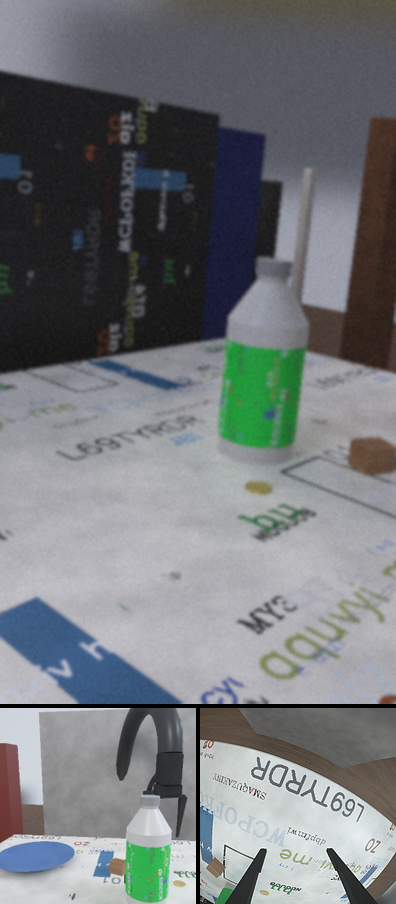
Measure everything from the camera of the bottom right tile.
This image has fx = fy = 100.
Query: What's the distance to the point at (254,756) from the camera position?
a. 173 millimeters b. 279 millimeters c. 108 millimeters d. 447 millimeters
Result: c
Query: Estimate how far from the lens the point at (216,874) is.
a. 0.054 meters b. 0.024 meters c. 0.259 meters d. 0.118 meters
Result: d
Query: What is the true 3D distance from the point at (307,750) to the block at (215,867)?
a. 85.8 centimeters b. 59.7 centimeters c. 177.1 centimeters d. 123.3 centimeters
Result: a
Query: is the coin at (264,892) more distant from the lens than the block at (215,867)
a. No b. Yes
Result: b
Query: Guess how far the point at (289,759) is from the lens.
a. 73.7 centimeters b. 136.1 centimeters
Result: a
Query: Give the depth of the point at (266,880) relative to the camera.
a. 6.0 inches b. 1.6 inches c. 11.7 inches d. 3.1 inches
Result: a
